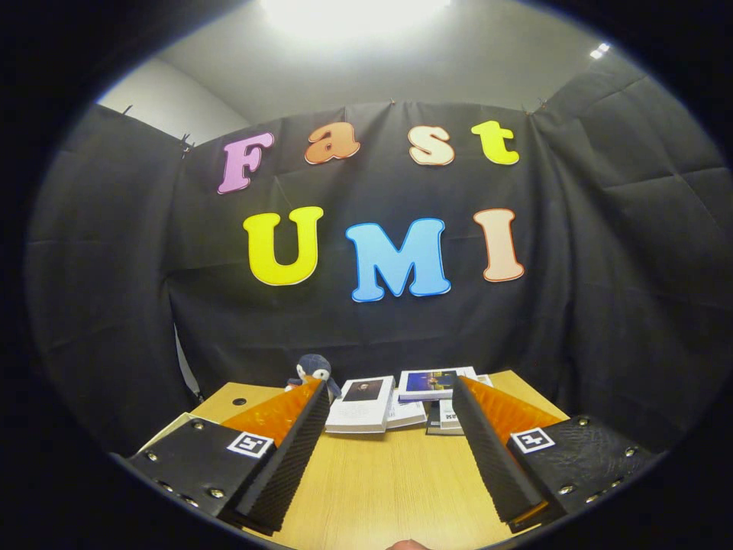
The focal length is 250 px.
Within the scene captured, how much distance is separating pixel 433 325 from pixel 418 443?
1.606ft

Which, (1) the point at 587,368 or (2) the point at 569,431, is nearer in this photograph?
(2) the point at 569,431

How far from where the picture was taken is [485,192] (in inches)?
33.07

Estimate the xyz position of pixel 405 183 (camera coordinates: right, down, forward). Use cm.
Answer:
(13.8, -39.4, 87.7)

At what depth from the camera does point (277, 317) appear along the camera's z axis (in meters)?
0.914

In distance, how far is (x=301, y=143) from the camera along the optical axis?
0.913m

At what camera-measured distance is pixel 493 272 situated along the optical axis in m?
0.829

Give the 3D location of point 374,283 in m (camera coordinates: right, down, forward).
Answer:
(0.028, 0.032, 0.881)

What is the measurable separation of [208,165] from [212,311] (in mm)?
789

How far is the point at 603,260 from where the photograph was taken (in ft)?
1.814

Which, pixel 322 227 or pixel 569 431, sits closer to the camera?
pixel 569 431

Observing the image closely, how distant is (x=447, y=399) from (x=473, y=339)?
0.345 m

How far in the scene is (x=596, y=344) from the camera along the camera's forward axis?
0.548 m

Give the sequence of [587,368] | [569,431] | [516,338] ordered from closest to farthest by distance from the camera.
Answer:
[569,431], [587,368], [516,338]

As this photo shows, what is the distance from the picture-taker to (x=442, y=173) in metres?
0.861

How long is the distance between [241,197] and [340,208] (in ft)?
1.462

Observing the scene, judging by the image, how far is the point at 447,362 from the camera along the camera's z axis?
847 mm

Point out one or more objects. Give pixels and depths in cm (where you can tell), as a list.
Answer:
- light wooden table [389, 481]
- small plush toy [312, 368]: 65.4 cm
